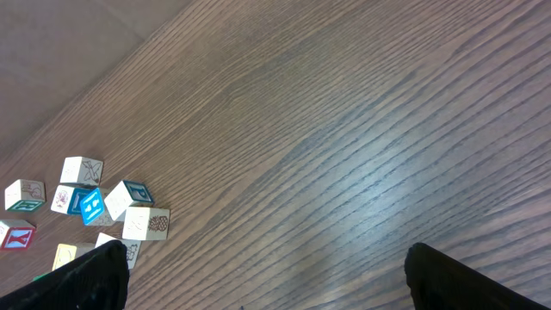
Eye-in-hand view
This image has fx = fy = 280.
the white acorn cube at 148,220 left/right of gripper: Left.
forward end effector travel left to the white acorn cube at 148,220: 14 centimetres.
